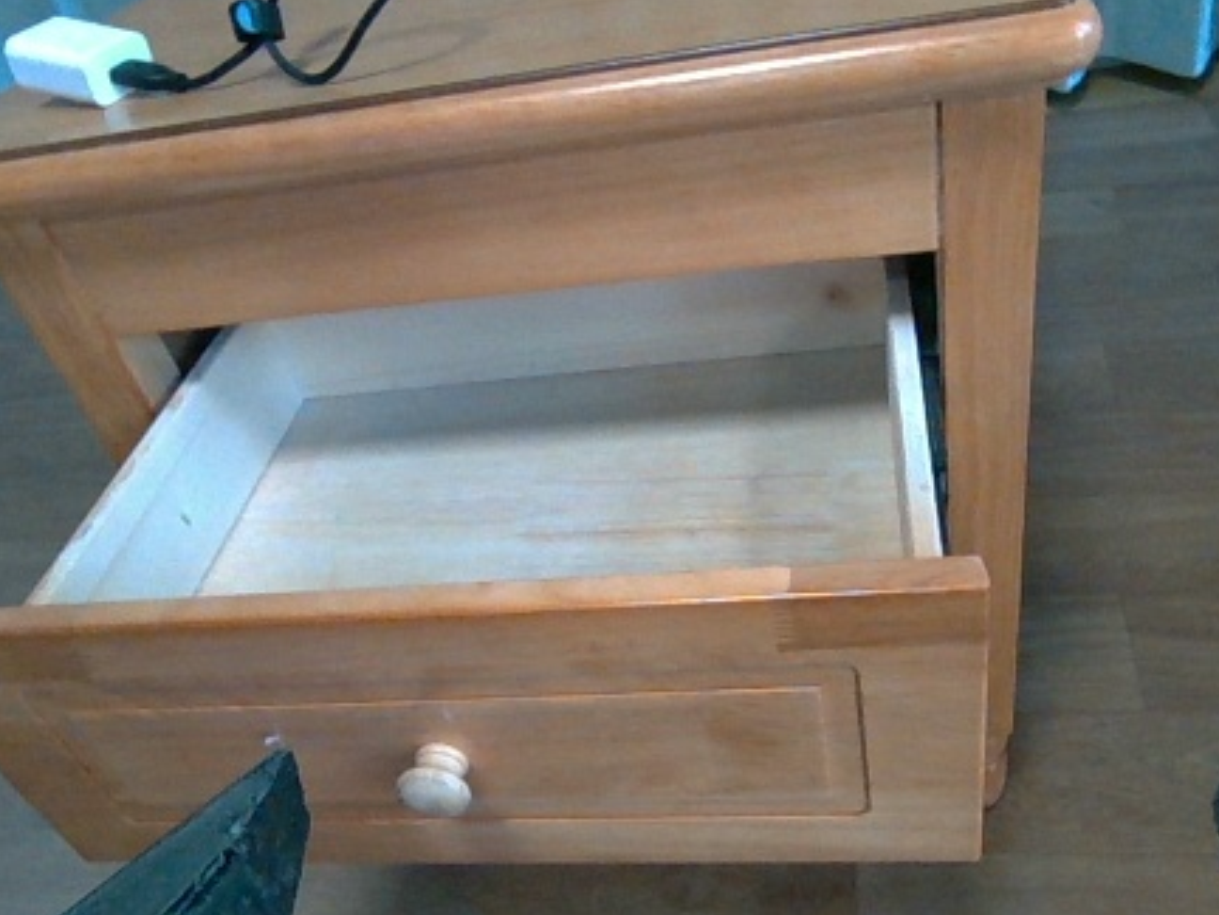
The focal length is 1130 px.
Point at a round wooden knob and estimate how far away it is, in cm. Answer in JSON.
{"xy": [435, 789], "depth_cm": 37.8}
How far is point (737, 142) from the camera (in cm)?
41.9
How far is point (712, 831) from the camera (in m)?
0.410
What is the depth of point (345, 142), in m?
0.425
